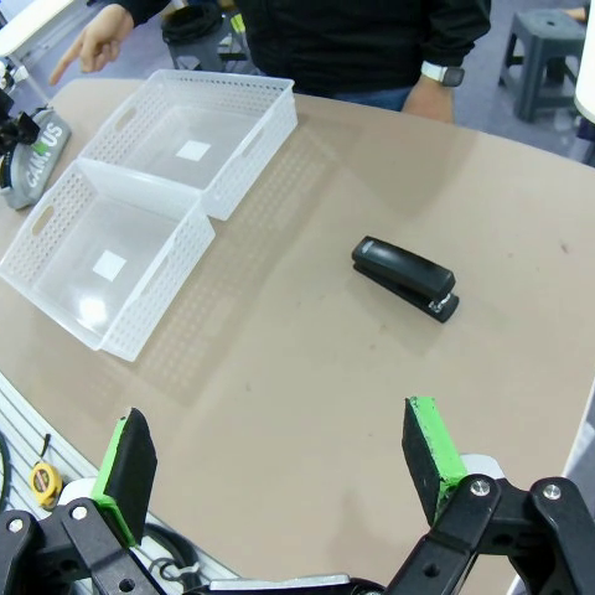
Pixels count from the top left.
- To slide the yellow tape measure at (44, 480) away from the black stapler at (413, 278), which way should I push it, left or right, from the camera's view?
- Left.
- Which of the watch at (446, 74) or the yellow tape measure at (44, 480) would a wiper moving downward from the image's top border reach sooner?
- The watch.
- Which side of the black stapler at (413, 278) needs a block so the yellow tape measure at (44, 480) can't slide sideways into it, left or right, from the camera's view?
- Left.
